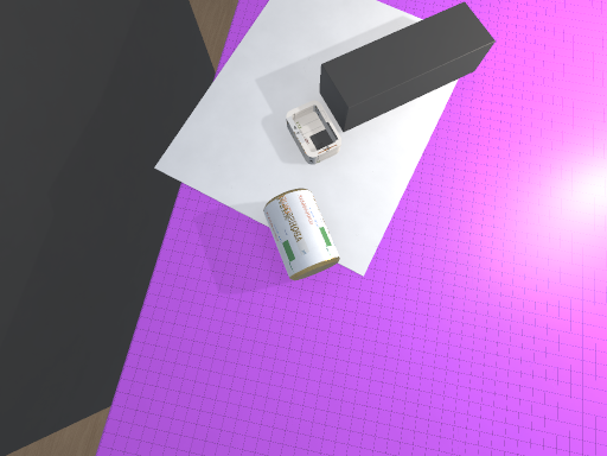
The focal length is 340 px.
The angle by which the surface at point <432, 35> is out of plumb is 90°.
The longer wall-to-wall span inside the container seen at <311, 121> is 7cm.
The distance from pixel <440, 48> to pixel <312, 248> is 37cm.
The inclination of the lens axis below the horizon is 76°.
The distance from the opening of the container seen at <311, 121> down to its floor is 2cm.
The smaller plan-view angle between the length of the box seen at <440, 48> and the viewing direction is 63°.
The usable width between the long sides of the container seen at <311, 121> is 4cm.
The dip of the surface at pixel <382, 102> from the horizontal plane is 90°.
